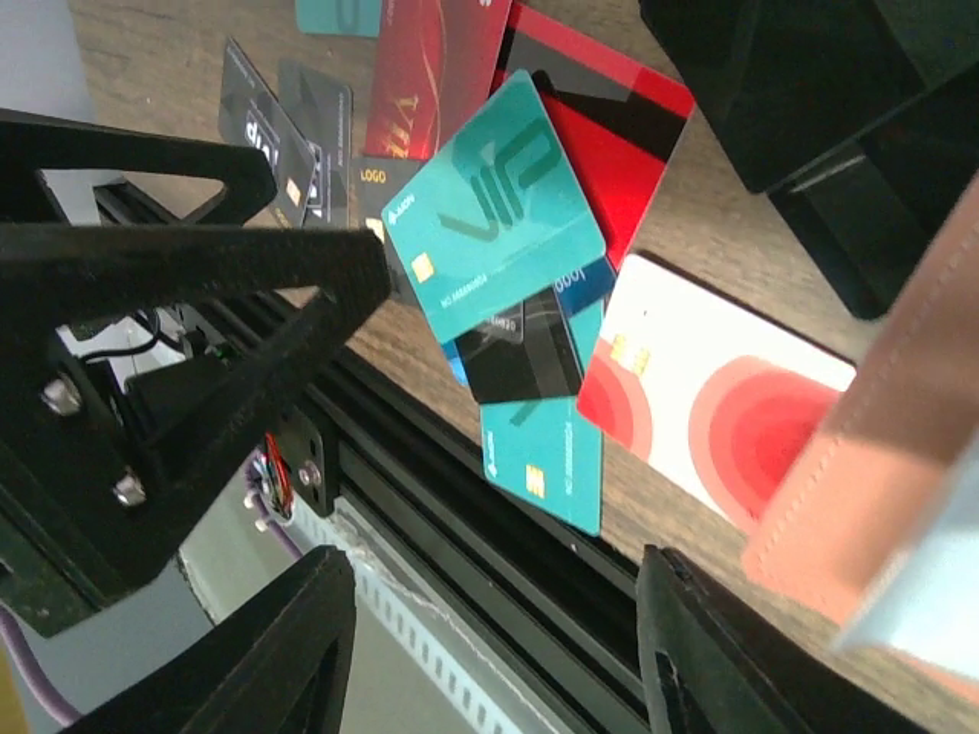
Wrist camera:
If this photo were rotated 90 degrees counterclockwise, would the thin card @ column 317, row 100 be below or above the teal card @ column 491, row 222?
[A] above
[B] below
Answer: B
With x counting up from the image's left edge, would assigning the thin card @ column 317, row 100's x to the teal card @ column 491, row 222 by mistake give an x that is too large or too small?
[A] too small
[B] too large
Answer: A
